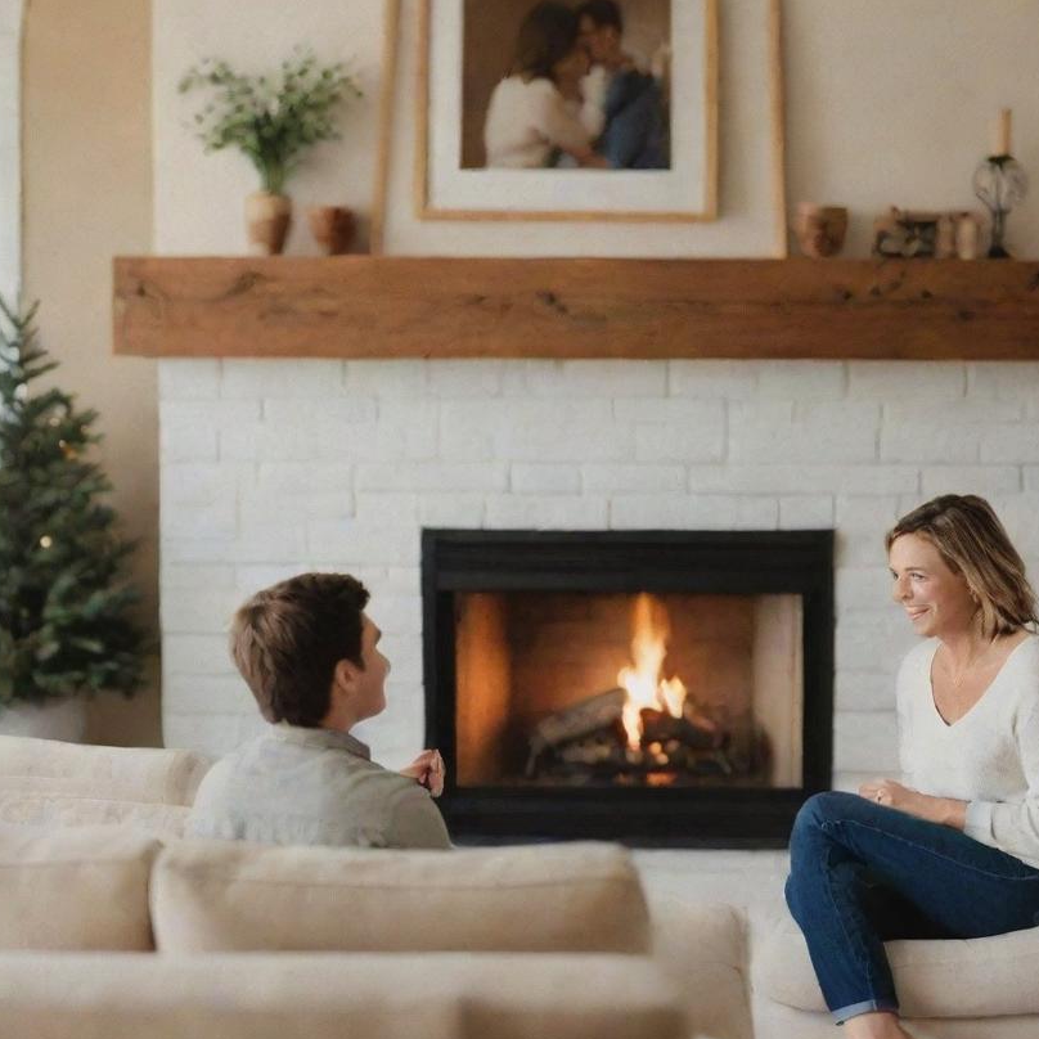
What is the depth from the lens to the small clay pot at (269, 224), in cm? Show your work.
Edges: (268, 192), (268, 256)
True size across the view: about 15.7 cm
Size in the image = 256 - 192 = 64 px
Focal length: about 1580 px
Distance = focal length * true size / size in the image = 1580 * 15.7 / 64 = 387.6 cm
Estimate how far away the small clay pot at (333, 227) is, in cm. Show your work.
Edges: (333, 205), (333, 256)
True size across the view: about 12.4 cm
Size in the image = 256 - 205 = 51 px
Distance = focal length * true size / size in the image = 1580 * 12.4 / 51 = 384.2 cm
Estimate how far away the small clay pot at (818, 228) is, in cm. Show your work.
Edges: (821, 205), (821, 258)
True size across the view: about 13.0 cm
Size in the image = 258 - 205 = 53 px
Distance = focal length * true size / size in the image = 1580 * 13.0 / 53 = 387.5 cm
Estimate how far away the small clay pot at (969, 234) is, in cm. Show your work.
Edges: (971, 213), (971, 260)
True size across the view: about 11.6 cm
Size in the image = 260 - 213 = 47 px
Distance = focal length * true size / size in the image = 1580 * 11.6 / 47 = 390.0 cm
